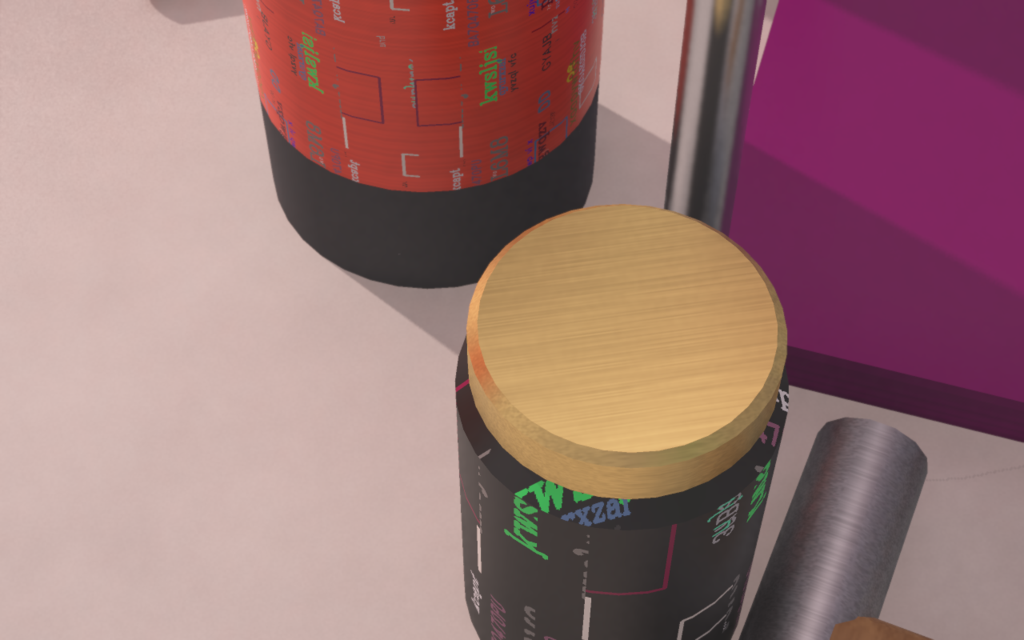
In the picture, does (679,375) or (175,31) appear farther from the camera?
(175,31)

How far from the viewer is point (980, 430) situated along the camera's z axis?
44.6cm

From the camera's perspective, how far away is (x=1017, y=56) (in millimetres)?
496

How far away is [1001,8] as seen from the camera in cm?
50.6

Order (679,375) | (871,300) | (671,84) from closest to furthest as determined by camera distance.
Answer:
(679,375)
(871,300)
(671,84)

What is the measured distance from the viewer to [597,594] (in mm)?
353

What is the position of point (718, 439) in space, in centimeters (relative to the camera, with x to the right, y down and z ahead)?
(3.6, 2.1, 32.0)

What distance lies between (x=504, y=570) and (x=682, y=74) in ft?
0.351

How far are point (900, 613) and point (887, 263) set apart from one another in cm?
9.0

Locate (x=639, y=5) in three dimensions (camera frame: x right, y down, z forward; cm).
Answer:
(3.7, -9.2, 53.0)

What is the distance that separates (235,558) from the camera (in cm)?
42.6

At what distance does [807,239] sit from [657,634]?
0.131m

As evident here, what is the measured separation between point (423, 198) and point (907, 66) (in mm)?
145

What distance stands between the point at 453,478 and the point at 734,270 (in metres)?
0.124

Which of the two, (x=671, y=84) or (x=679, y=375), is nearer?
(x=679, y=375)

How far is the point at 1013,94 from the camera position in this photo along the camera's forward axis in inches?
19.20

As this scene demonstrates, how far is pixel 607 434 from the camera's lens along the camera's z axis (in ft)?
1.046

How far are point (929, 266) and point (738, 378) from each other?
14.6 centimetres

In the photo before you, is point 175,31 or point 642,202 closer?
point 642,202

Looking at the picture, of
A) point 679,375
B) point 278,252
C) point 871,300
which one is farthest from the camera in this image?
point 278,252

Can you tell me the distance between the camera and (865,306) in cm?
44.8

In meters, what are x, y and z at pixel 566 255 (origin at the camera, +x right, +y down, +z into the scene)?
(0.010, -0.012, 0.341)

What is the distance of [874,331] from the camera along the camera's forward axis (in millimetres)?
443
